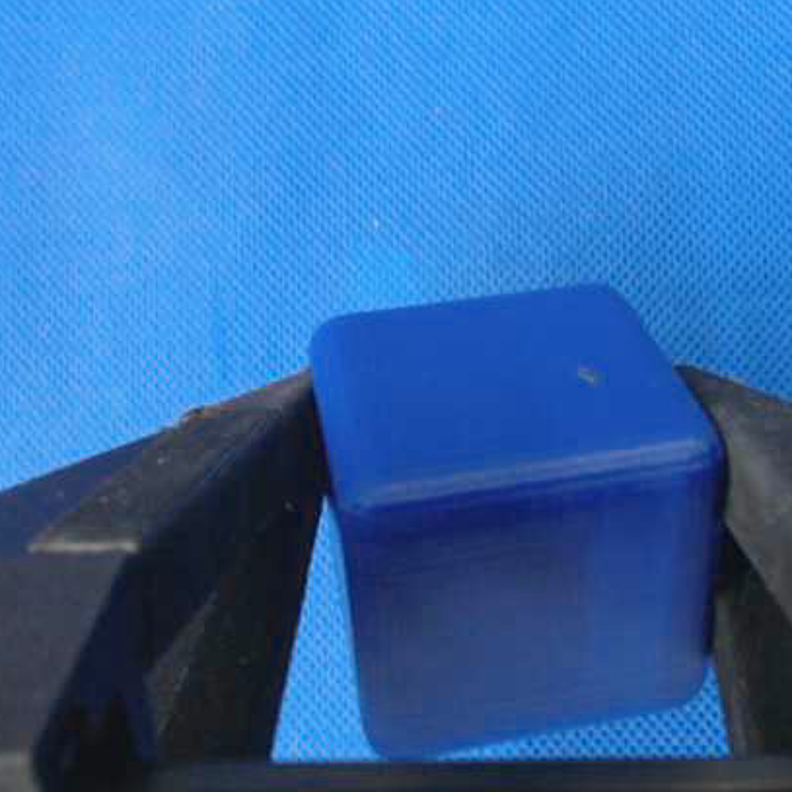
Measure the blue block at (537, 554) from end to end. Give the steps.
True size ≈ 4.8 cm
Edges: (501, 297), (562, 728)
Size in pixels = √((562 − 501)² + (728 − 297)²) = 435 px
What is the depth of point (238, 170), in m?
0.215
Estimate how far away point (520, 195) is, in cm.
21.0
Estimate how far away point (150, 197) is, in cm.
21.5
